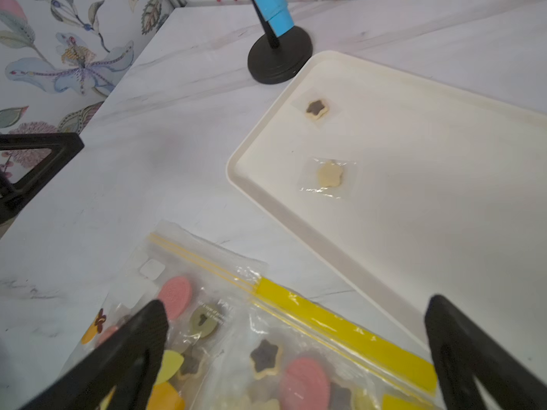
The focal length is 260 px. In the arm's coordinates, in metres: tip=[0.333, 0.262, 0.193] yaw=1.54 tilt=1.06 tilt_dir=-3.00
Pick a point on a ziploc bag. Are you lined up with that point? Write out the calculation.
Ziploc bag: pixel (179, 269)
Where the gripper would land if lowered straight down: (349, 338)
Gap right in the picture ≈ -0.202 m
Gap up in the picture ≈ 0.070 m
Picture right, in the arm's axes = (cos(yaw), sin(yaw)) = (cos(1.54), sin(1.54)) = (0.031, 1.000)
Picture up, in the arm's axes = (-sin(yaw), cos(yaw)) = (-1.000, 0.031)
Move = gap right · picture right + gap up · picture up = -0.202 · (0.031, 1.000) + 0.070 · (-1.000, 0.031) = (-0.076, -0.200) m
Target = tip + move = (0.333, 0.262) + (-0.076, -0.200) = (0.257, 0.062) m
Length of the move = √((-0.076)² + (-0.200)²) = 0.214 m
Lined up (within 0.02 m)? 0.214 ≥ 0.02, so no
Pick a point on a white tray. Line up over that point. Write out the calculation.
White tray: pixel (505, 209)
Where the gripper would land if lowered straight down: (349, 338)
Gap right in the picture ≈ 0.150 m
Gap up in the picture ≈ 0.093 m
Picture right, in the arm's axes = (cos(yaw), sin(yaw)) = (cos(1.54), sin(1.54)) = (0.031, 1.000)
Picture up, in the arm's axes = (-sin(yaw), cos(yaw)) = (-1.000, 0.031)
Move = gap right · picture right + gap up · picture up = 0.150 · (0.031, 1.000) + 0.093 · (-1.000, 0.031) = (-0.088, 0.153) m
Target = tip + move = (0.333, 0.262) + (-0.088, 0.153) = (0.245, 0.415) m
Length of the move = √((-0.088)² + 0.153²) = 0.177 m
Lined up before the move (within 0.02 m)? 0.177 ≥ 0.02, so no
